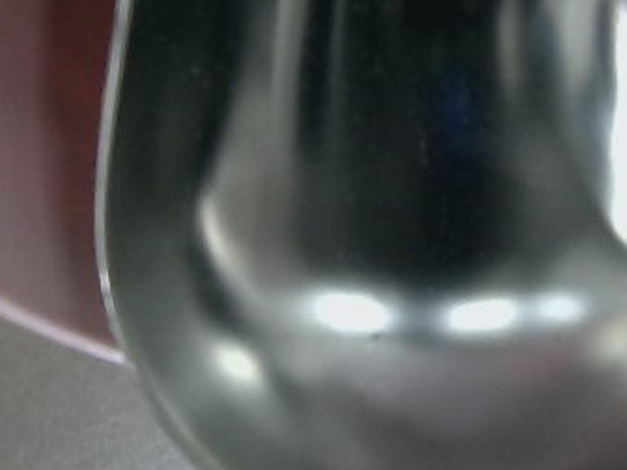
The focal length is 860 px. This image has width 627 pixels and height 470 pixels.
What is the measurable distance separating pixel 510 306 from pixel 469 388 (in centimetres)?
1.3

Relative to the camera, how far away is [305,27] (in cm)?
11.8

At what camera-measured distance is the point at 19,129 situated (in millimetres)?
122

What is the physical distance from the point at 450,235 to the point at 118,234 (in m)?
0.04

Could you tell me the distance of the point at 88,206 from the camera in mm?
123

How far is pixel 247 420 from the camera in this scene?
0.390 feet

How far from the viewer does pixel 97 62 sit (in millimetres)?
130

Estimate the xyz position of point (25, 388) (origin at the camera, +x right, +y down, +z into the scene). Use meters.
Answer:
(-0.085, 0.045, 0.265)

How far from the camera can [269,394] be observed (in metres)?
0.12

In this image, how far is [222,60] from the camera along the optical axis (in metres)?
0.12

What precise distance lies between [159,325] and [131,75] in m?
0.03

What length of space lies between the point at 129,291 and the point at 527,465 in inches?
2.30

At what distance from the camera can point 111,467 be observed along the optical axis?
0.953ft

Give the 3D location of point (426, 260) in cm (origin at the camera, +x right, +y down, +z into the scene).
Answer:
(1.6, 0.4, 12.2)

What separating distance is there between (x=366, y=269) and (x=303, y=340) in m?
0.01

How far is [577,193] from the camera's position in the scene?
120mm

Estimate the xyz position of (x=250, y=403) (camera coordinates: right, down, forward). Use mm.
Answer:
(-8, 23, 120)

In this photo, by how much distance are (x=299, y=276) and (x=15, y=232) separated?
0.04 m
